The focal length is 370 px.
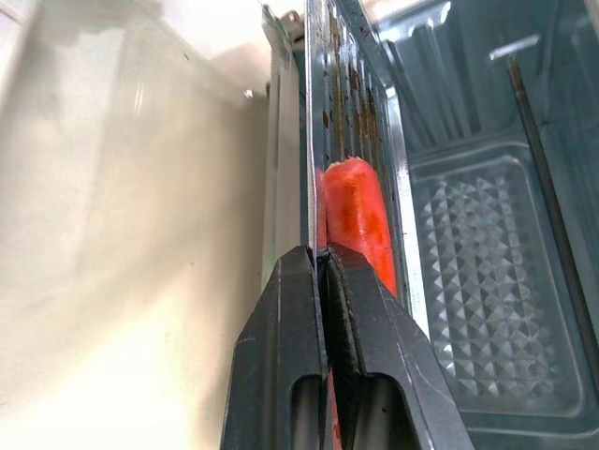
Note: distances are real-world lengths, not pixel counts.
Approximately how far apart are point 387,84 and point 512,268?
0.147m

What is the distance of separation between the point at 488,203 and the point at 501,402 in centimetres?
13.2

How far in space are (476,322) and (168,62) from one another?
10.27 inches

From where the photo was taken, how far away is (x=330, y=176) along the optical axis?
118mm

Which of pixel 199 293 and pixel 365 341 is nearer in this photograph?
pixel 365 341

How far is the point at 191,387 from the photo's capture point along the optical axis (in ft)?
0.587

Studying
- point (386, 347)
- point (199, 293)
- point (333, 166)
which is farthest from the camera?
point (199, 293)

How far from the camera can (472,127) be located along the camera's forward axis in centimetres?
27.2

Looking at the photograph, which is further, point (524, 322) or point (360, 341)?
point (524, 322)

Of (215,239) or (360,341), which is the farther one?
(215,239)

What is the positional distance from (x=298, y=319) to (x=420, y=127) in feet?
0.824

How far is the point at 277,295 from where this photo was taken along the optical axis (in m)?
0.069

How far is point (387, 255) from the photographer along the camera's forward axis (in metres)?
0.114

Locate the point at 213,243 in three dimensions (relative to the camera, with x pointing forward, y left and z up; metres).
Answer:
(0.220, 0.048, -0.011)

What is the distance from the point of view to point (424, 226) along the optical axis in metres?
0.280

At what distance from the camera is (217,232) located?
0.225 meters

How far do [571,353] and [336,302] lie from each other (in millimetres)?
224

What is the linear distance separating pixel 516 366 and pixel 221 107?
0.847ft

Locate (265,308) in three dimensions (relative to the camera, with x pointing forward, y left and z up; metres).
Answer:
(0.068, 0.005, -0.015)

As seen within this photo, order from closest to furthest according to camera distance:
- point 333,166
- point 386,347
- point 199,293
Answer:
point 386,347
point 333,166
point 199,293

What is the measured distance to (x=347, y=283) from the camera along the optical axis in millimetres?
72

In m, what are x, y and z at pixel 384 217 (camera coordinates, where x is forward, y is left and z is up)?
(0.118, -0.028, 0.002)

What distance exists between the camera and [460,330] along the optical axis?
0.247 metres
